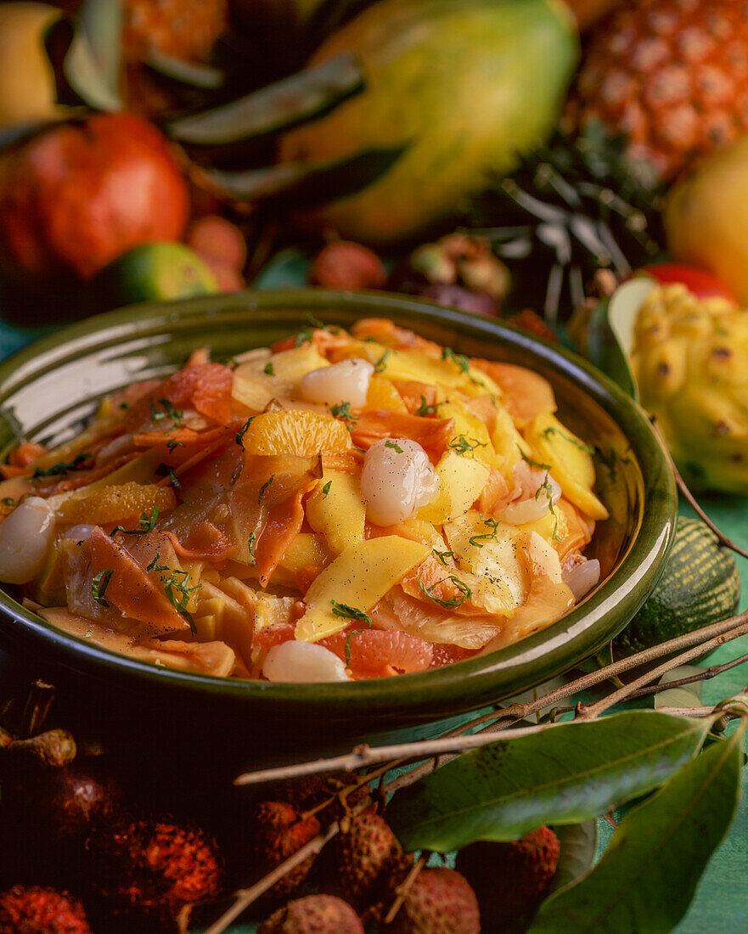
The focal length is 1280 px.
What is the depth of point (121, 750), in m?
0.408
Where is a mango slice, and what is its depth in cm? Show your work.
Position in the image: (356, 582)
Edge pixels: (295, 632), (418, 542)
Apparent size = √((418 - 295)² + (632 - 542)²) = 152 px
Physical size ≈ 5.1 cm
Depth = focal length × physical size / apparent size = 1280 × 5.1 / 152 = 42.9 cm
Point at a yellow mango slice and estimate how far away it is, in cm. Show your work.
Position in the image: (426, 368)
Edge pixels: (347, 349), (501, 391)
Apparent size = √((501 - 347)² + (391 - 349)²) = 160 px
Physical size ≈ 6.4 cm
Depth = focal length × physical size / apparent size = 1280 × 6.4 / 160 = 51.2 cm
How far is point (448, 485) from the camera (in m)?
0.454
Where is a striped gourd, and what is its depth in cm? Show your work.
Position in the image: (684, 591)
Edge pixels: (619, 656), (720, 547)
Apparent size = √((720 - 619)² + (656 - 547)²) = 149 px
Physical size ≈ 5.7 cm
Depth = focal length × physical size / apparent size = 1280 × 5.7 / 149 = 49.0 cm
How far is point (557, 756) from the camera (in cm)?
38.7
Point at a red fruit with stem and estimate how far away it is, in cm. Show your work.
Position in the image: (154, 867)
Edge pixels: (92, 862), (222, 871)
Apparent size = √((222 - 92)² + (871 - 862)²) = 130 px
Physical size ≈ 3.9 cm
Depth = focal length × physical size / apparent size = 1280 × 3.9 / 130 = 38.4 cm
